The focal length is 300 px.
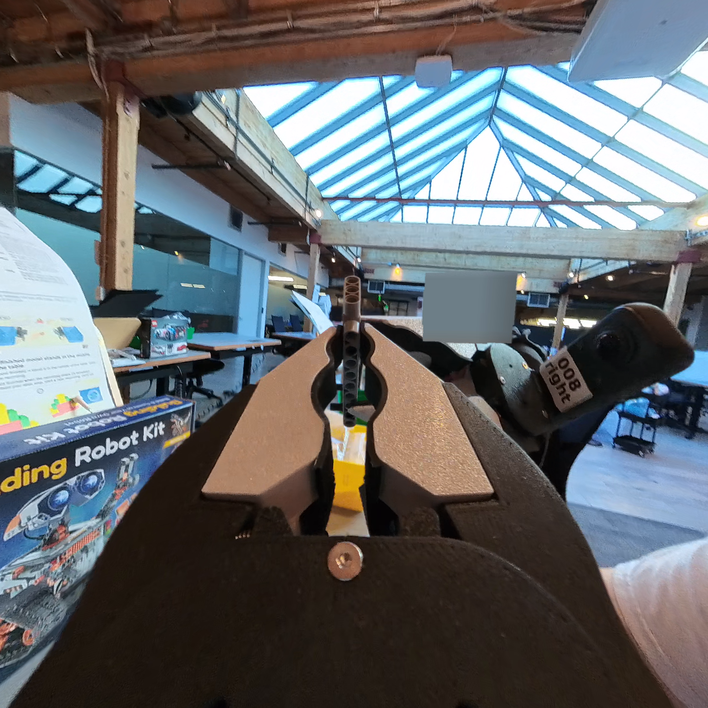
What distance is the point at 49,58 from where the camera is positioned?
8.559 feet

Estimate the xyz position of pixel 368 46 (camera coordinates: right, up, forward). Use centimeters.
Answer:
(9.7, 209.1, 202.1)

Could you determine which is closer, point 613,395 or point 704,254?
point 613,395

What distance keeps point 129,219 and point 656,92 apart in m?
6.208

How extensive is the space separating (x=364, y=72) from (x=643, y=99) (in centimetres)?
422.9

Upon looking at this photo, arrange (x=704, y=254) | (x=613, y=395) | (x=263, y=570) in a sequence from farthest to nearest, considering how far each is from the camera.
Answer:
(x=704, y=254)
(x=613, y=395)
(x=263, y=570)

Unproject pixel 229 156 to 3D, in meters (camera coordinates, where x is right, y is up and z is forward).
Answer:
(-1.851, 2.945, 4.430)

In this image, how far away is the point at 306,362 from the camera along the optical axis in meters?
0.106

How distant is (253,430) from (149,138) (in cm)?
572.0

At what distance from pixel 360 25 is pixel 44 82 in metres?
2.903

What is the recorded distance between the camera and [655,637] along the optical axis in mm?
244

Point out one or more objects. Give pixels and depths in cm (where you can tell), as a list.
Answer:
- glass skylight (479, 153)
- blue kit box (76, 498): 30.8 cm
- yellow block (346, 486): 57.8 cm
- printed instruction sheet (42, 306): 41.2 cm

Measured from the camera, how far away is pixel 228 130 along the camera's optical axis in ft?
12.466

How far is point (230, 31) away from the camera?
85.11 inches

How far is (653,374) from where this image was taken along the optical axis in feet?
0.520

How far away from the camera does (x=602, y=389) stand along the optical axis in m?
0.182

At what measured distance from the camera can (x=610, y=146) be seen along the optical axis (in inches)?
183.87

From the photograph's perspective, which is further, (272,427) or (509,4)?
(509,4)
